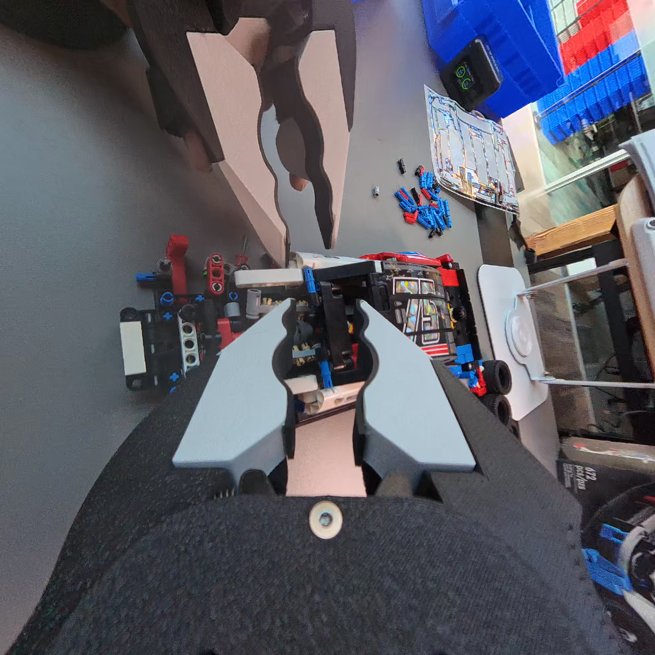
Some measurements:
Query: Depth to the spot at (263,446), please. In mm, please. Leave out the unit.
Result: 67
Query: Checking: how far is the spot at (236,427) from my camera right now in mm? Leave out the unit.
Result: 70
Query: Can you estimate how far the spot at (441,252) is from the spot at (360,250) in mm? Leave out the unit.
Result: 143
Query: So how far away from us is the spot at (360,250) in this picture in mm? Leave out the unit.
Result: 262
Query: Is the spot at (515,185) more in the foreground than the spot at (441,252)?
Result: No
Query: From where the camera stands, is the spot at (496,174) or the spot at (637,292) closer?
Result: spot at (637,292)
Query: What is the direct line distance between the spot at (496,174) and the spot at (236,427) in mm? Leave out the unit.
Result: 533
